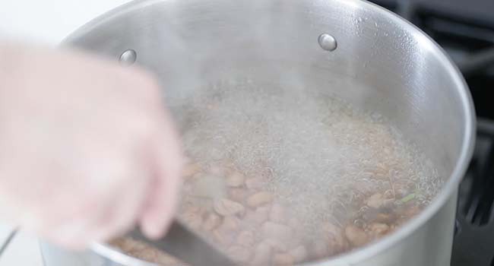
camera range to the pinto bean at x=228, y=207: 53.0 centimeters
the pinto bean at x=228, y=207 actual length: 1.5 centimeters
